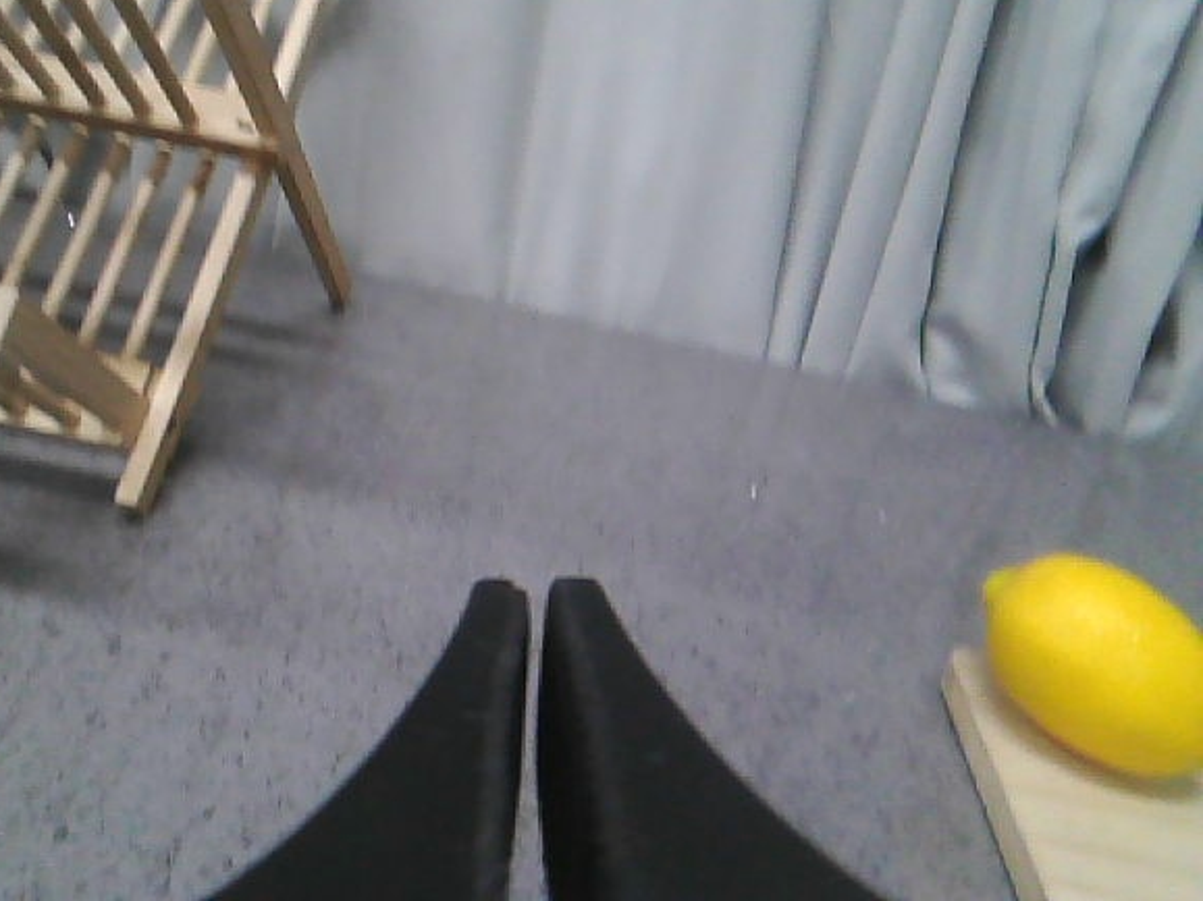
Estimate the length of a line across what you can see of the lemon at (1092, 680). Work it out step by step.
Real span ≈ 7.0 cm
Edges: (1092, 559), (1092, 758)
Apparent span = 758 − 559 = 199 px
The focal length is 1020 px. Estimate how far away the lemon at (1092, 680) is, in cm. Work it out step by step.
Distance from the camera = focal length × real span / apparent span = 1020 × 7.0 / 199 = 35.9 cm
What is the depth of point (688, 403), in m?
0.658
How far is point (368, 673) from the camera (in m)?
0.383
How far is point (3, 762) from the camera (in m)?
0.320
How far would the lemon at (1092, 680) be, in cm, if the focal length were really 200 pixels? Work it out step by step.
Distance from the camera = focal length × real span / apparent span = 200 × 7.0 / 199 = 7.0 cm
